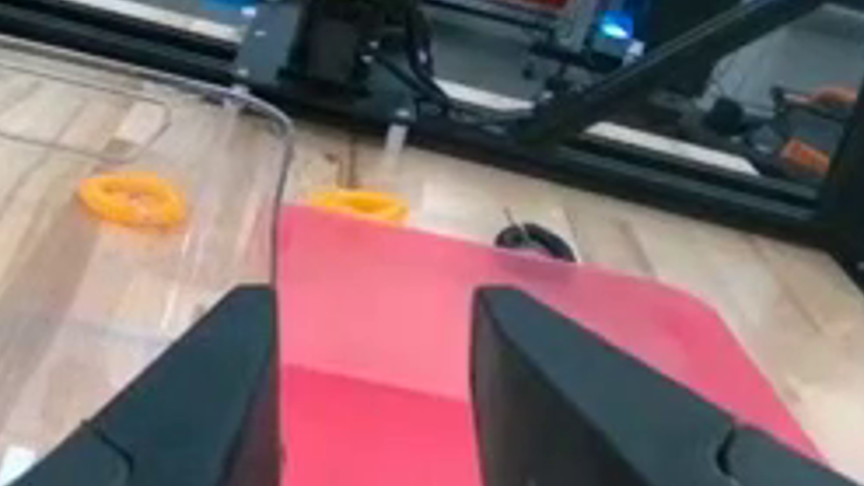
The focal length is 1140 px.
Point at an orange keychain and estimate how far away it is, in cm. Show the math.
Position in the image: (134, 201)
Edges: (82, 199), (183, 199)
Size in pixels = 183 - 82 = 101 px
Actual size ≈ 5.4 cm
Distance = focal length × actual size / size in pixels = 1140 × 5.4 / 101 = 61.0 cm
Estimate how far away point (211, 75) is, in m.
0.811
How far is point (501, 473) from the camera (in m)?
0.094
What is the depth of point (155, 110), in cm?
71.3
